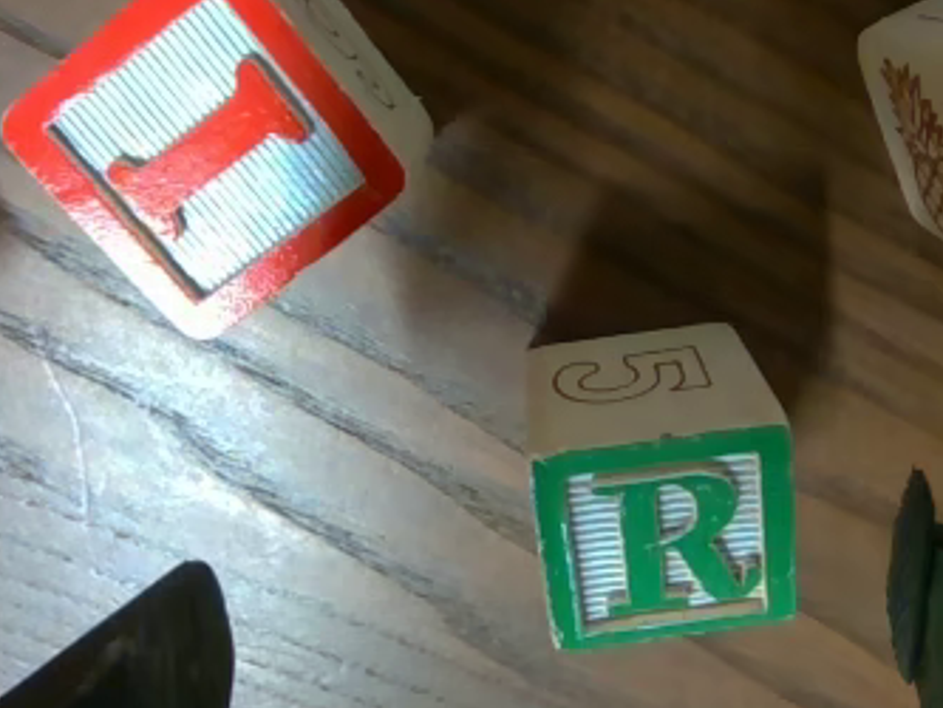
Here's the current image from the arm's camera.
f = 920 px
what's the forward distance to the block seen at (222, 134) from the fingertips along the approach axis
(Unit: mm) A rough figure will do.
15 millimetres
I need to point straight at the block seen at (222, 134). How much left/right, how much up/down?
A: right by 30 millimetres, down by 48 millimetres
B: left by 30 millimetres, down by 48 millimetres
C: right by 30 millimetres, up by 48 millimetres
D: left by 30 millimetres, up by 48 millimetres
D
